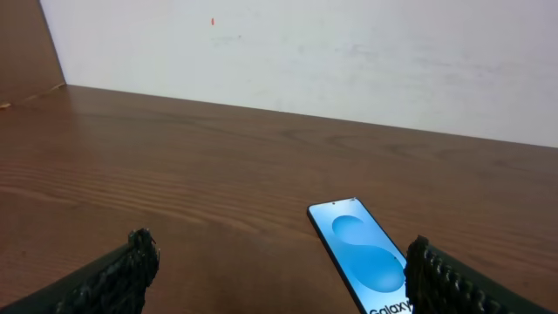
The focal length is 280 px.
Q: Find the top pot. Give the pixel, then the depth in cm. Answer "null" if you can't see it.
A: null
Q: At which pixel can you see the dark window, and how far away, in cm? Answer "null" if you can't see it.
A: null
